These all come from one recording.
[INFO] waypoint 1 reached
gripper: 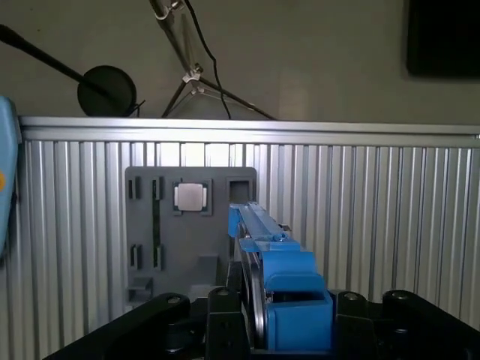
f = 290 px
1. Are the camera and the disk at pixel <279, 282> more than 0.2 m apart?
No
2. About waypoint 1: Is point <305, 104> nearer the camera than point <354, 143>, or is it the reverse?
Point <354, 143>
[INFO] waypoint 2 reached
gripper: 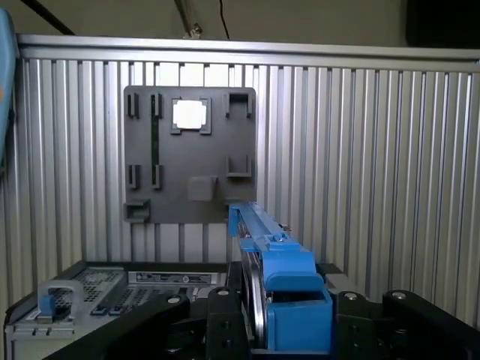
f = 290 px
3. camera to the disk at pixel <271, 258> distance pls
Approx. 0.112 m
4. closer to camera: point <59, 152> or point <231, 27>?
Point <59, 152>
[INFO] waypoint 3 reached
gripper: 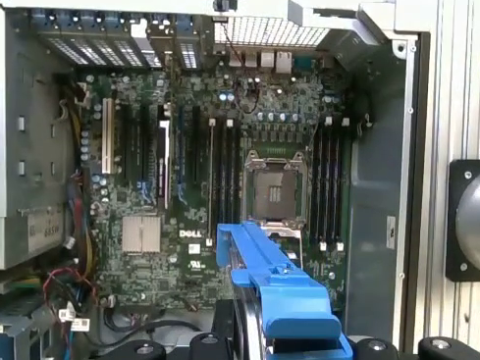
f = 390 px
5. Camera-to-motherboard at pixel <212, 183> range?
Approx. 0.456 m
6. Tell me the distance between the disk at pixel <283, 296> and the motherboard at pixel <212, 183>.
Approx. 0.348 m
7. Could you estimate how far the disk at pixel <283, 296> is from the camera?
Approx. 0.112 m
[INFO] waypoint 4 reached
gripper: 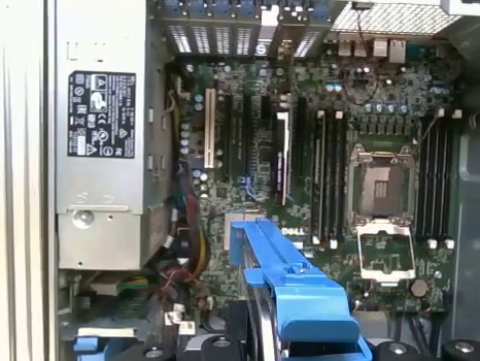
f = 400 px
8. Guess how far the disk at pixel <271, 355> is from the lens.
Approx. 0.104 m
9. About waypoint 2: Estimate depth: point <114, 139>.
Approx. 0.469 m
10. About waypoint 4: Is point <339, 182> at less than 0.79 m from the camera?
Yes
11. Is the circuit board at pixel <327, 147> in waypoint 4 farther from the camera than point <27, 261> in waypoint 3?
Yes
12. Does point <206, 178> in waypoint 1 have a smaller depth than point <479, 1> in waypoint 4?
No
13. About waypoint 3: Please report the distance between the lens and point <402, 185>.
Approx. 0.323 m
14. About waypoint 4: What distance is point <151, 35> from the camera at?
Approx. 0.324 m
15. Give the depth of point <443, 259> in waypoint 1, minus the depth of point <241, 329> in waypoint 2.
0.422 m
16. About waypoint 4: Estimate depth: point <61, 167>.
Approx. 0.305 m
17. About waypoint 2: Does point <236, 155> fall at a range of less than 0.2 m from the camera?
No
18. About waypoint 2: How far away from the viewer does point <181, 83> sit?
Approx. 0.469 m
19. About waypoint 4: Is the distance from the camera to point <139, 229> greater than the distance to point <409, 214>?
No
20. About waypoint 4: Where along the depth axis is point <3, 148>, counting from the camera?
Approx. 0.470 m
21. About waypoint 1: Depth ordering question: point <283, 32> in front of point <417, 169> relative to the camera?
No
